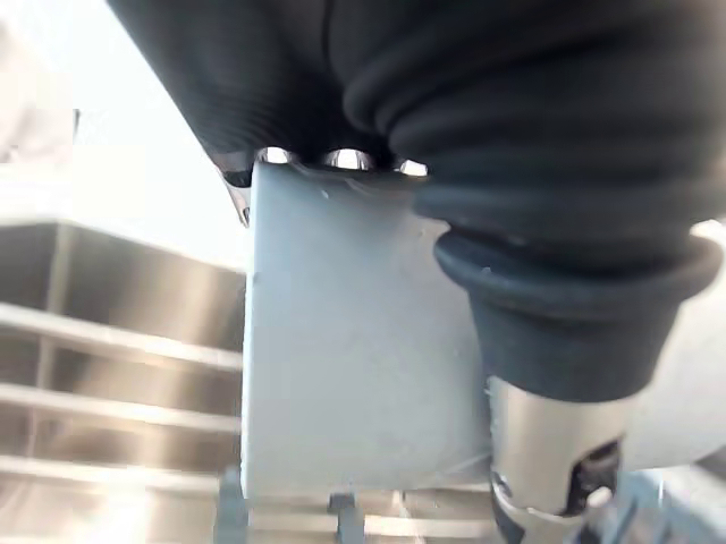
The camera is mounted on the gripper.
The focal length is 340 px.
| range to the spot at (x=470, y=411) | 7.5 centimeters |
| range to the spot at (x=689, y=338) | 8.1 centimeters |
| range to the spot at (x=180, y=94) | 7.3 centimeters |
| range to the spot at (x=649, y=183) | 4.8 centimeters |
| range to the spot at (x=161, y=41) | 6.1 centimeters |
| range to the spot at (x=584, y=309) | 5.3 centimeters |
